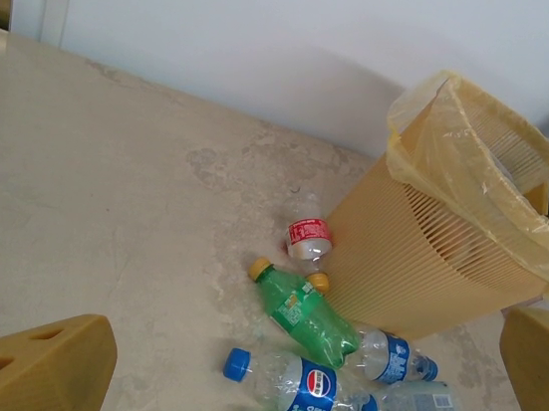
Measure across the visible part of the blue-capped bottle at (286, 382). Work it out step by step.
Physical size ≈ 15.1 cm
Edges: (225, 363), (361, 407)
Size in the image = √((361 − 225)² + (407 − 363)²) = 143 px
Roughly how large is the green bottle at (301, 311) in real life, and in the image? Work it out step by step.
Physical size ≈ 15.4 cm
Edges: (254, 263), (345, 355)
Size in the image = √((345 − 254)² + (355 − 263)²) = 129 px
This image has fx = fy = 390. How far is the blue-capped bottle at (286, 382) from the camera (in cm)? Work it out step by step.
Depth = focal length × physical size ÷ size in the image = 390 × 15.1 ÷ 143 = 41.2 cm
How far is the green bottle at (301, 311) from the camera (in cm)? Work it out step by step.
Depth = focal length × physical size ÷ size in the image = 390 × 15.4 ÷ 129 = 46.6 cm
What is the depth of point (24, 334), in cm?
8.1
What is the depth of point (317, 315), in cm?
45.6
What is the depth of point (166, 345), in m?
0.40
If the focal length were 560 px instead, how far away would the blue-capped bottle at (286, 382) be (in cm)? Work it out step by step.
Depth = focal length × physical size ÷ size in the image = 560 × 15.1 ÷ 143 = 59.1 cm
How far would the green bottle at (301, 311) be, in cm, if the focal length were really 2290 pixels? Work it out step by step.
Depth = focal length × physical size ÷ size in the image = 2290 × 15.4 ÷ 129 = 273.4 cm
